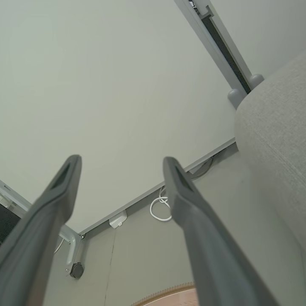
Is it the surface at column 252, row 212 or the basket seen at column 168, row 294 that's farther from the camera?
surface at column 252, row 212
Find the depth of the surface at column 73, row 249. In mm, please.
972
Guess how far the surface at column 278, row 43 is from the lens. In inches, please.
26.3
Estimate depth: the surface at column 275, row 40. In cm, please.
66.3
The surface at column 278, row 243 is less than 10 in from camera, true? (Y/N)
N
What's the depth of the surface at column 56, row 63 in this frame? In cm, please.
63.5
